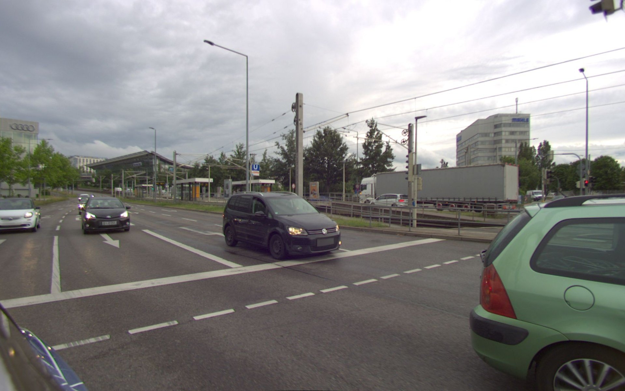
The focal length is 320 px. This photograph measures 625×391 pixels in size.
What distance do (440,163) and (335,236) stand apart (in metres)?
51.5

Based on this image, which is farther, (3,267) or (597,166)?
(597,166)

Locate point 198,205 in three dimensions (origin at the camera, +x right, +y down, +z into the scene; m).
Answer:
(-12.63, 1.22, 37.44)

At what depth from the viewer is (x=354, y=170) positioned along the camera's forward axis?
165 feet

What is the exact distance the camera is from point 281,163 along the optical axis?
216 feet

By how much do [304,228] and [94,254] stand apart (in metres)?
5.96

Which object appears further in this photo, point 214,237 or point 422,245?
point 214,237

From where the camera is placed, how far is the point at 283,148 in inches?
2590

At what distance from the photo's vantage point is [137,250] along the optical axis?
9470 millimetres

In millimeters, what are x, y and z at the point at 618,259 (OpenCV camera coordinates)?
(2075, 419, 2165)

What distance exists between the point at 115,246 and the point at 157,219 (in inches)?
515

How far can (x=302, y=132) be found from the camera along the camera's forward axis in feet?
64.2

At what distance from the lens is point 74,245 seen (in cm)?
1063

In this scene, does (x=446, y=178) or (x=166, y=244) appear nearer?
(x=166, y=244)

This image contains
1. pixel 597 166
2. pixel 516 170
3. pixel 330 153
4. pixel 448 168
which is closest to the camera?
pixel 516 170

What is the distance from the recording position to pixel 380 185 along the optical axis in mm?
37027

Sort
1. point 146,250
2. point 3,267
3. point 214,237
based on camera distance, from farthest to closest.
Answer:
1. point 214,237
2. point 146,250
3. point 3,267

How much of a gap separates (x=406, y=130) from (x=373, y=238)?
19643 mm

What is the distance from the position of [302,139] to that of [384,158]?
93.9 ft

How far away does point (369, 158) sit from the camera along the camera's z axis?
151ft

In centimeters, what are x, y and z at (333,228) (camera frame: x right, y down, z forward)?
(64, 81, 794)

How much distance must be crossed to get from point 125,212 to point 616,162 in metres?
90.2

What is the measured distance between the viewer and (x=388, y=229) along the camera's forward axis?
1376cm
